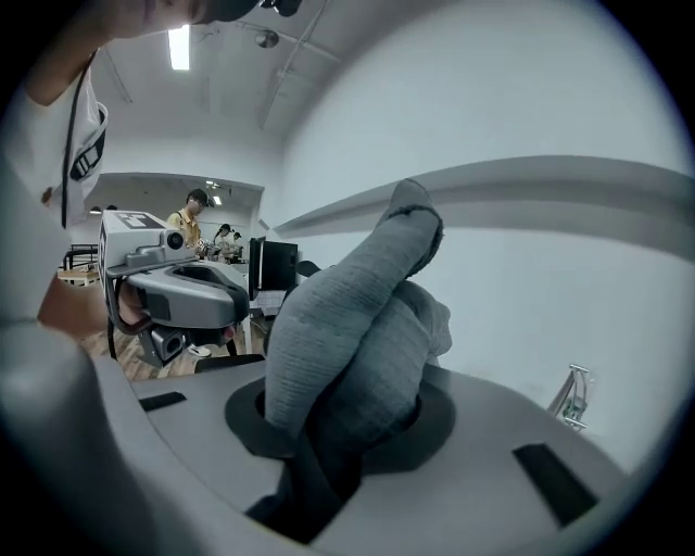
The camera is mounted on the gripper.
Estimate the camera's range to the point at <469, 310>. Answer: ~0.496 m
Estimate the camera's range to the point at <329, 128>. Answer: ~1.021 m
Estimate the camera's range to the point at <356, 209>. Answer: ~1.005 m
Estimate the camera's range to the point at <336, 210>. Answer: ~1.105 m
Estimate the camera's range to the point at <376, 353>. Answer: ~0.064 m
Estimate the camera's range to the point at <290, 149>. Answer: ~1.853 m
